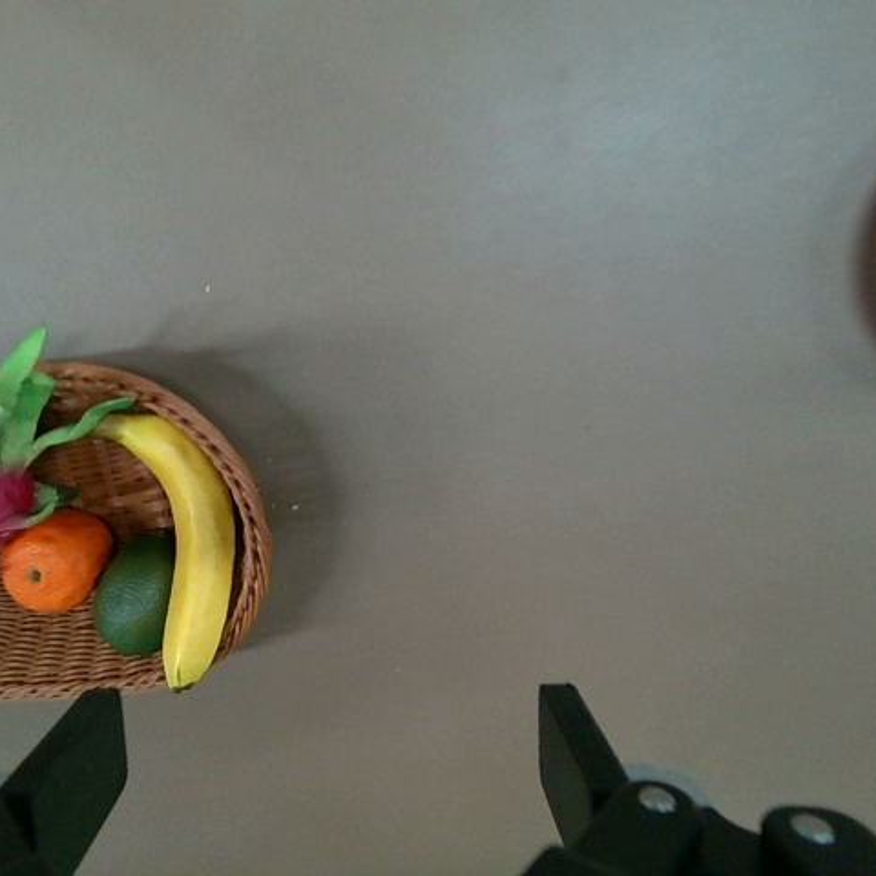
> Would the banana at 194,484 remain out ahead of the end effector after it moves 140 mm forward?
yep
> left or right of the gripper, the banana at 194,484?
left
